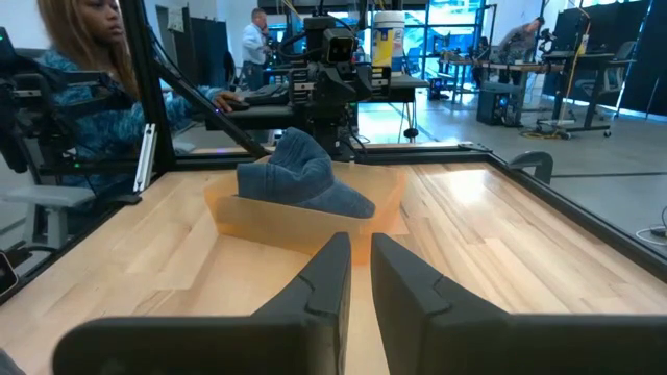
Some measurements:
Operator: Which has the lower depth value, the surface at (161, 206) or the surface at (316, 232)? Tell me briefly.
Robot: The closer one is the surface at (316, 232).
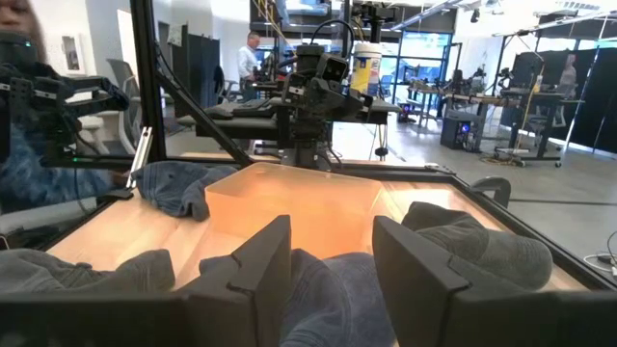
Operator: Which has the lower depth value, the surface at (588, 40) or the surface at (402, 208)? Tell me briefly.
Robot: The closer one is the surface at (402, 208).
